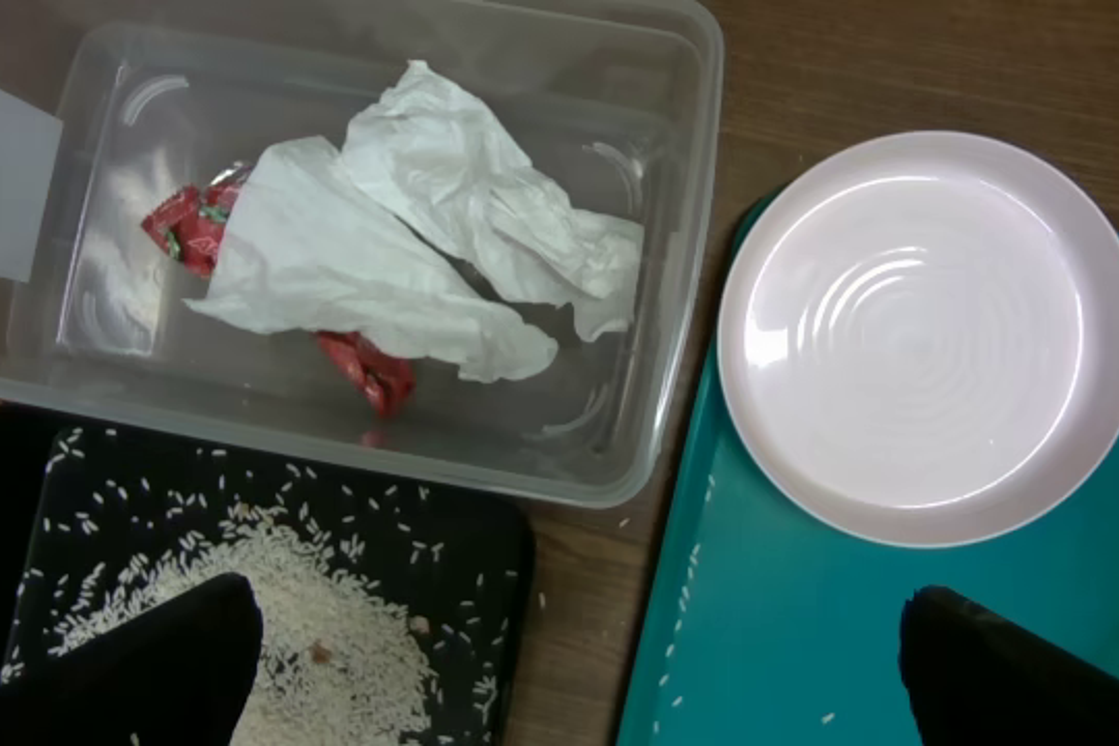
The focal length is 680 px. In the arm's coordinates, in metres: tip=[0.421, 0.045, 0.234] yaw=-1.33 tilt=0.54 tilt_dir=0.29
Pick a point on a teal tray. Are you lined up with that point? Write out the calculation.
Teal tray: pixel (773, 655)
Spot straight below the gripper: (592, 509)
Gap right in the image: about 0.087 m
Gap up in the image: about -0.079 m
Image right, in the arm's axes = (cos(yaw), sin(yaw)) = (cos(-1.33), sin(-1.33)) = (0.238, -0.971)
Image up, in the arm's axes = (-sin(yaw), cos(yaw)) = (0.971, 0.238)
Move = gap right * image right + gap up * image up = 0.087 * (0.238, -0.971) + (-0.079) * (0.971, 0.238) = (-0.056, -0.103) m
New position = tip + move = (0.421, 0.045) + (-0.056, -0.103) = (0.365, -0.058) m
Length of the move = sqrt((-0.056)^2 + (-0.103)^2) = 0.117 m
Lined up (within 0.02 m)? 0.117 >= 0.02, so no
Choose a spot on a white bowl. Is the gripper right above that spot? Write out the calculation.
White bowl: pixel (935, 318)
Spot straight below the gripper: (592, 509)
Gap right in the image: about 0.163 m
Gap up in the image: about 0.084 m
Image right, in the arm's axes = (cos(yaw), sin(yaw)) = (cos(-1.33), sin(-1.33)) = (0.238, -0.971)
Image up, in the arm's axes = (-sin(yaw), cos(yaw)) = (0.971, 0.238)
Move = gap right * image right + gap up * image up = 0.163 * (0.238, -0.971) + 0.084 * (0.971, 0.238) = (0.120, -0.138) m
New position = tip + move = (0.421, 0.045) + (0.120, -0.138) = (0.541, -0.093) m
Length of the move = sqrt(0.120^2 + (-0.138)^2) = 0.183 m
Lined up (within 0.02 m)? 0.183 >= 0.02, so no
